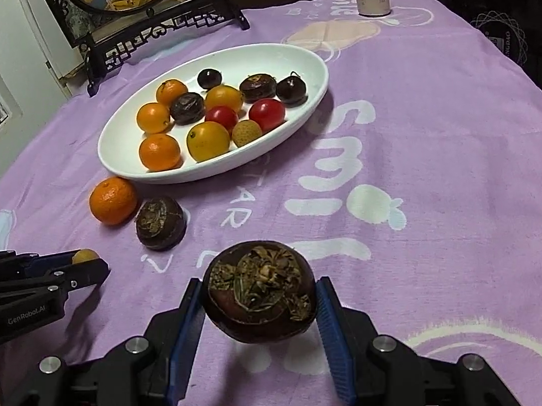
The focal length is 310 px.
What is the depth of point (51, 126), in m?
0.538
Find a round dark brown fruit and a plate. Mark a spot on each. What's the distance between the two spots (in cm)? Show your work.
Round dark brown fruit: at (259, 295), depth ≈ 10.2 cm
Plate: at (120, 139), depth ≈ 32.4 cm
Difference in the image plane ≈ 19.7 cm
Depth difference = 32.4 − 10.2 = 22.2 cm
Total distance = √(difference in the image plane² + depth difference²) = √(19.7² + 22.2²) = 29.7 cm
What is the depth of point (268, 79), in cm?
30.8
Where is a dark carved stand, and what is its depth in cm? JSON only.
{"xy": [103, 55], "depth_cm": 60.0}
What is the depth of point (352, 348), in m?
0.077
